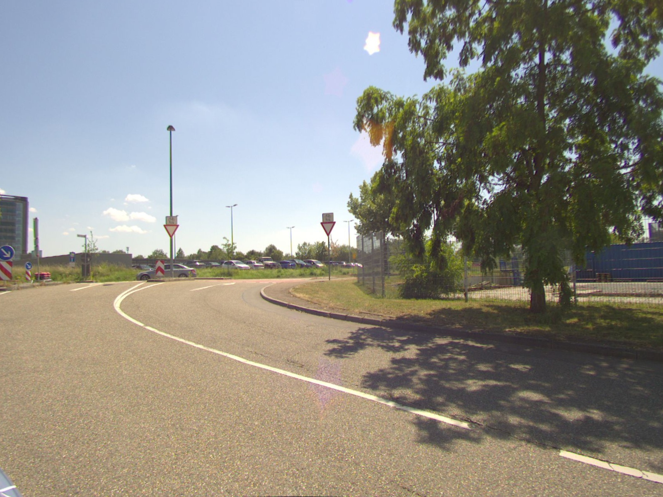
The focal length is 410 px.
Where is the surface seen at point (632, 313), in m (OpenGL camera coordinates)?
(5.59, -1.18, -8.14)

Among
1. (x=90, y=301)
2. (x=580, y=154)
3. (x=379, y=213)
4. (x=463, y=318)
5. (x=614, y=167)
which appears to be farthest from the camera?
(x=379, y=213)

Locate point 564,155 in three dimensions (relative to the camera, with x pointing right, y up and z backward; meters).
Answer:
(4.39, 1.71, -8.17)

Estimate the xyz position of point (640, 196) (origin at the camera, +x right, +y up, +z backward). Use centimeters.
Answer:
(463, 76, -656)

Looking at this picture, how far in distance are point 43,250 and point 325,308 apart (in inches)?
535

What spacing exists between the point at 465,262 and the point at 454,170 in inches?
147

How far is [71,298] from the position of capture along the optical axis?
13185mm

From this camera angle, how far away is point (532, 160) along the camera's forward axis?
349 inches

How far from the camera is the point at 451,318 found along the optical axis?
832cm

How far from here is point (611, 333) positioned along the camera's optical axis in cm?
675

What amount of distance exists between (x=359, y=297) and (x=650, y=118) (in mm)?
8367

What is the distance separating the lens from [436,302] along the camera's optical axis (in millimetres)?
10809

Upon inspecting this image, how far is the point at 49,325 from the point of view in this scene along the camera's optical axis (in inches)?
324

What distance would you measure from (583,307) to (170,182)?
776 inches

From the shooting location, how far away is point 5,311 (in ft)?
33.7

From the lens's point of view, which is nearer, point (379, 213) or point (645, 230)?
point (645, 230)

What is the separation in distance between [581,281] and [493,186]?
30.2m

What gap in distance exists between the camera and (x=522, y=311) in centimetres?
878

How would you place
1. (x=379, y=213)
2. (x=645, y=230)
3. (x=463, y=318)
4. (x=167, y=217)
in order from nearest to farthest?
(x=463, y=318), (x=645, y=230), (x=167, y=217), (x=379, y=213)

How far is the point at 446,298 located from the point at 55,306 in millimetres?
10905

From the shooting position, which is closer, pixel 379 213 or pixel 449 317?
pixel 449 317

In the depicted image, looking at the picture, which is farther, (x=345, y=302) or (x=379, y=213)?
(x=379, y=213)

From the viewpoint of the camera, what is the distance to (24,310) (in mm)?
10396
